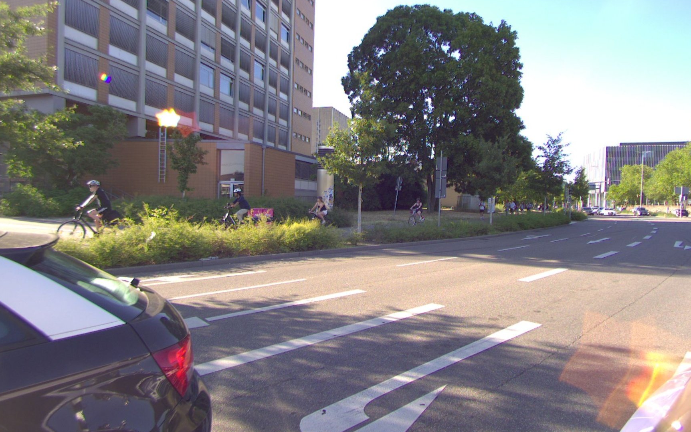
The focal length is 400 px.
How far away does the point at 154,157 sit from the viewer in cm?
2786

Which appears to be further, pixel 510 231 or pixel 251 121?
pixel 251 121

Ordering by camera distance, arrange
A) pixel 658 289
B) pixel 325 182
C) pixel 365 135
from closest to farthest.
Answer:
pixel 658 289 < pixel 365 135 < pixel 325 182

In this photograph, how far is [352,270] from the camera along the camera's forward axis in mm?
9159

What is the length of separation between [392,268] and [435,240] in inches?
310

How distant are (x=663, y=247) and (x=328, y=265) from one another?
1377 centimetres

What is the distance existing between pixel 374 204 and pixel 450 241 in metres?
25.1

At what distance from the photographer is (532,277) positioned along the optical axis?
28.2 feet

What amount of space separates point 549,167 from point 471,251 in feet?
71.3

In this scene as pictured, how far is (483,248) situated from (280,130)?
45576mm

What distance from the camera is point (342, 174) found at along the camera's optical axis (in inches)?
571

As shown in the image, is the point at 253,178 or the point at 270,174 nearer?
the point at 253,178

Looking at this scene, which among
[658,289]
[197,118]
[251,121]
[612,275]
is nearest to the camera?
[658,289]

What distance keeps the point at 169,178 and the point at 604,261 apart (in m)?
25.8

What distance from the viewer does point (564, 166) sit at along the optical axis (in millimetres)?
31190

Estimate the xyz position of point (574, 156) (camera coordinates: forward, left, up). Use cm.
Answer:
(3160, -1801, 451)

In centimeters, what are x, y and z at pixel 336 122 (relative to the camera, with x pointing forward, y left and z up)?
(1442, 35, 331)

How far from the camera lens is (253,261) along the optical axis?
33.8 feet

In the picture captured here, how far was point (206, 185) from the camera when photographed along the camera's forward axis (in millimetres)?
27048

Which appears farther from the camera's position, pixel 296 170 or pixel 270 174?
pixel 296 170

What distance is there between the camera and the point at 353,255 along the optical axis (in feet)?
39.2

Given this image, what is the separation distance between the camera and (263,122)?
51.1m

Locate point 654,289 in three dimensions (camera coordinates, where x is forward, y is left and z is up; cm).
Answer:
(743, -565, -129)
